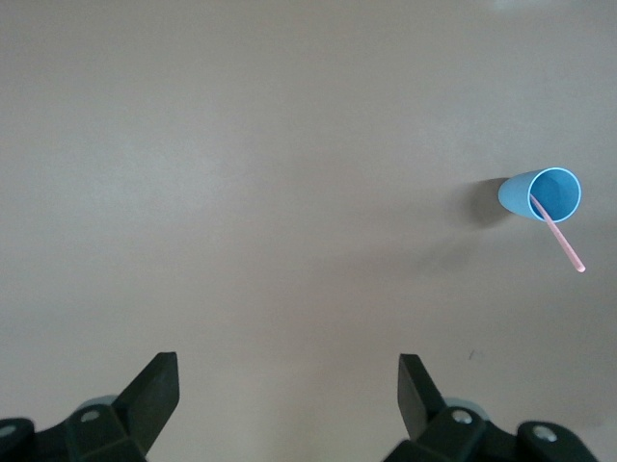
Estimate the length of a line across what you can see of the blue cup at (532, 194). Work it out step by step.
Real span ≈ 11.9 cm
Endpoints: (498, 194), (580, 194)
Apparent span = 580 - 498 = 82 px
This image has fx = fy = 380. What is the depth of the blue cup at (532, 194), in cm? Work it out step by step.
Distance from the camera = focal length × real span / apparent span = 380 × 11.9 / 82 = 55.1 cm
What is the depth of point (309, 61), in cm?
58.8
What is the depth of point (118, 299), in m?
0.622
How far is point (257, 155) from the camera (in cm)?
60.2
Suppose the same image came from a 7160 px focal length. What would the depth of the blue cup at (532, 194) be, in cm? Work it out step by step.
Distance from the camera = focal length × real span / apparent span = 7160 × 11.9 / 82 = 1039.1 cm
